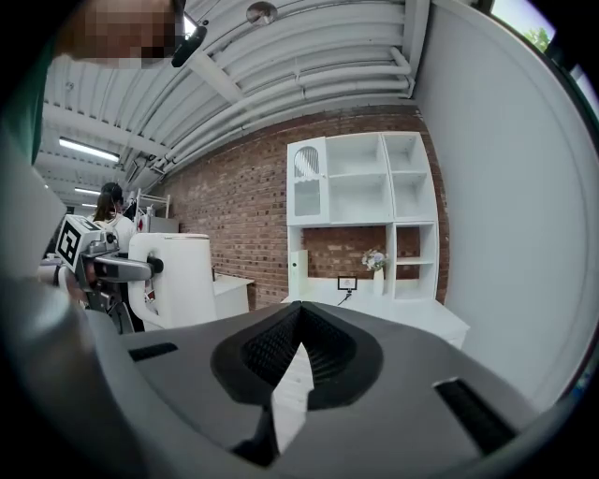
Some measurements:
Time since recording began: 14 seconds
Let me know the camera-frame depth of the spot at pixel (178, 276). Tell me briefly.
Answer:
220 millimetres or so.
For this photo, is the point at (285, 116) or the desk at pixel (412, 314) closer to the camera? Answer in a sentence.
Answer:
The desk at pixel (412, 314) is nearer.
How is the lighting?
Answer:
Bright and even indoors
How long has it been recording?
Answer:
14 seconds
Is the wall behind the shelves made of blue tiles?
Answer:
No, the wall behind the shelves is reddish-brown brick.
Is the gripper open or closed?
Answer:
It's hard to tell from this view whether the gripper is open or closed.
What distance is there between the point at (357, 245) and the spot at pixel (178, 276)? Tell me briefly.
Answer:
~1164 millimetres
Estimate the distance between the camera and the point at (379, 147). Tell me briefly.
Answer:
Estimated at 850 millimetres.
